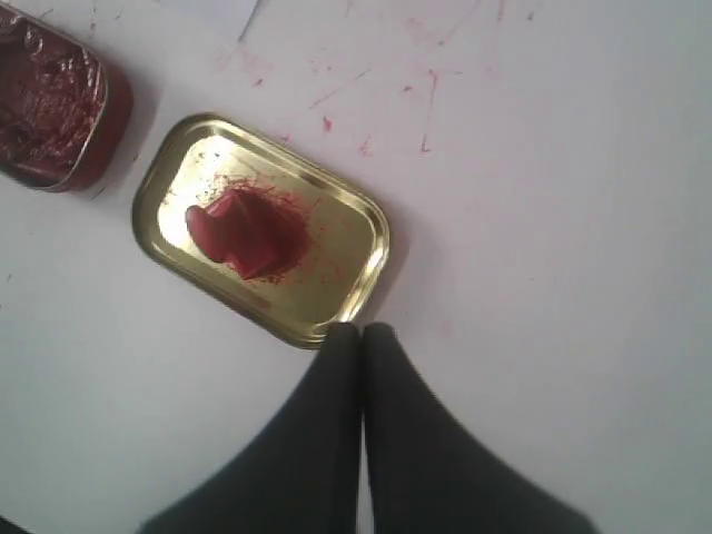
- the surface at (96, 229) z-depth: 31.0 cm
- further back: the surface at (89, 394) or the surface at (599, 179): the surface at (89, 394)
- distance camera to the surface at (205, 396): 29.2 cm
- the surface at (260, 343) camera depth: 28.7 cm
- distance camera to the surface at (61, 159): 30.6 cm
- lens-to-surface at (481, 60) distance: 27.0 cm
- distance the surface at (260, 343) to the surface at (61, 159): 15.1 cm
